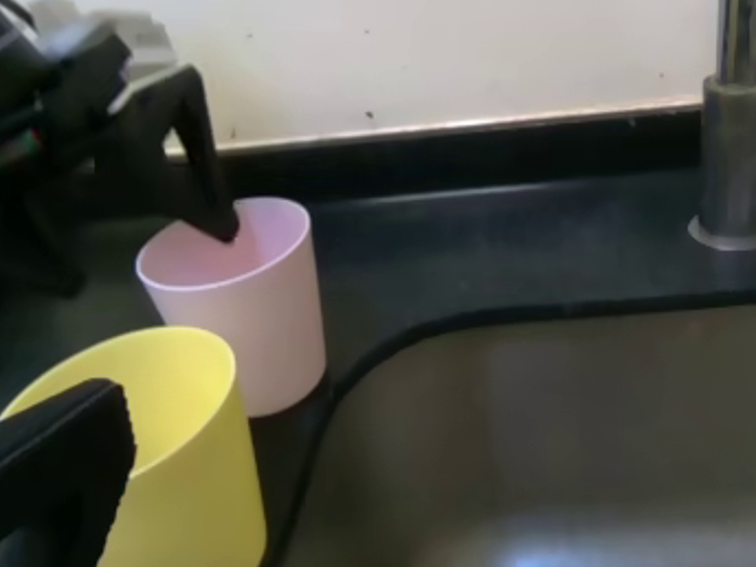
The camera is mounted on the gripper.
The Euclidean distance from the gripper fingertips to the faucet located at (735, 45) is 33 centimeters.
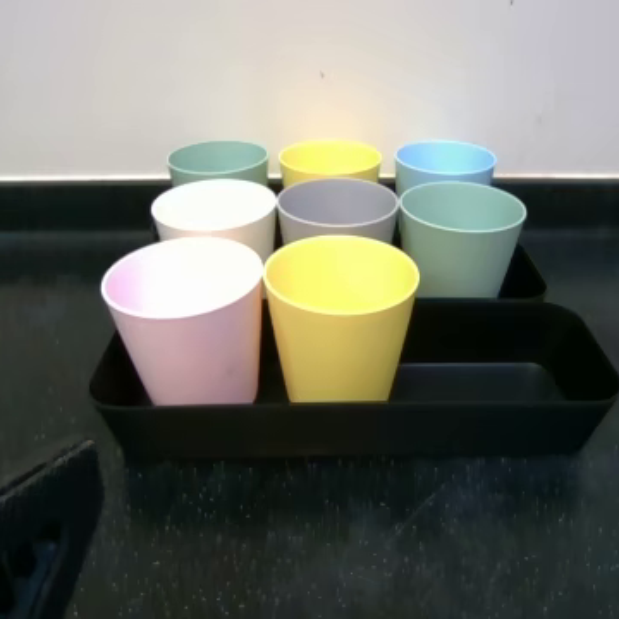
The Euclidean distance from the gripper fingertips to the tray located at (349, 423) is 17 centimeters.
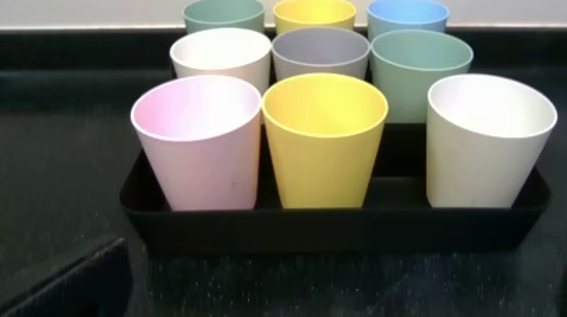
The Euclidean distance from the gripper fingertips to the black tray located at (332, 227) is 17 centimeters.
